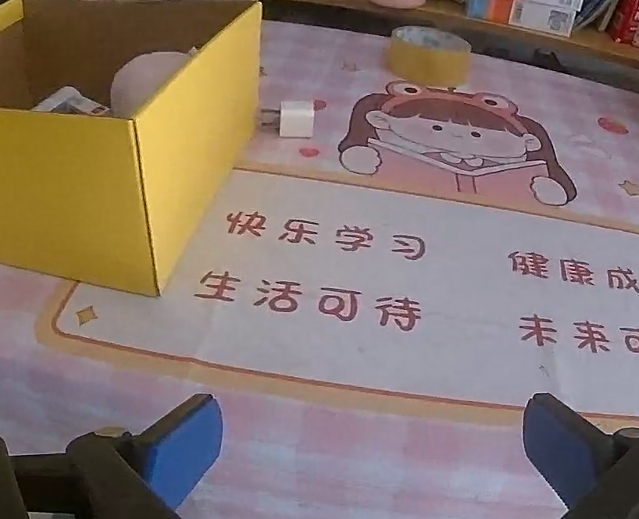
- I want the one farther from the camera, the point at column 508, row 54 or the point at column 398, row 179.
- the point at column 508, row 54
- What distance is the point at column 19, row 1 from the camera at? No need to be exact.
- 44 centimeters
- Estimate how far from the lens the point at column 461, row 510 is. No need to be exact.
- 25 centimeters
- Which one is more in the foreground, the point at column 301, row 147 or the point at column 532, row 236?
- the point at column 532, row 236
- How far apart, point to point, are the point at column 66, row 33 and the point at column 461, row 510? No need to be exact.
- 48 centimeters
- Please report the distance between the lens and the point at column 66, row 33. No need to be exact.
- 46 centimeters
